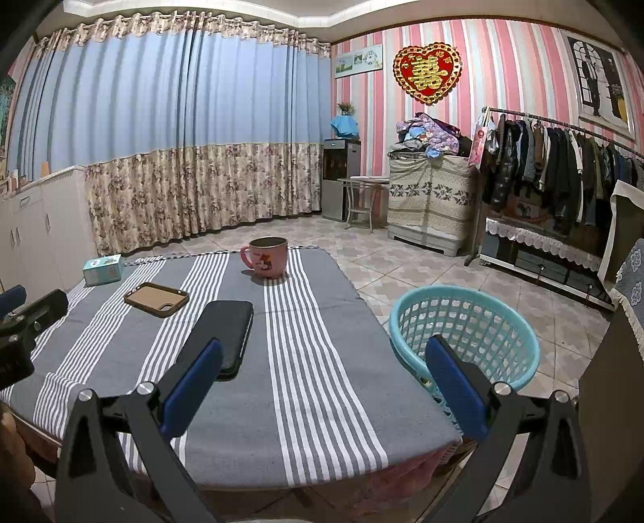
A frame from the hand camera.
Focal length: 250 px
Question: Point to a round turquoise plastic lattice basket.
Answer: (462, 326)

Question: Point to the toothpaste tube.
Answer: The camera can't see the toothpaste tube from here.

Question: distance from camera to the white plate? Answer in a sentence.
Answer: This image doesn't seem to have a white plate in it.

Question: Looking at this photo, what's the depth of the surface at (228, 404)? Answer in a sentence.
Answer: The surface at (228, 404) sits 0.7 feet from the camera.

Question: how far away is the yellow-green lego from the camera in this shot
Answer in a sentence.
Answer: I can't answer that: there isn't a yellow-green lego in the photo.

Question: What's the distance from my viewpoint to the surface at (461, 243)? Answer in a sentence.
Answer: The camera sees the surface at (461, 243) at a depth of 6.5 feet.

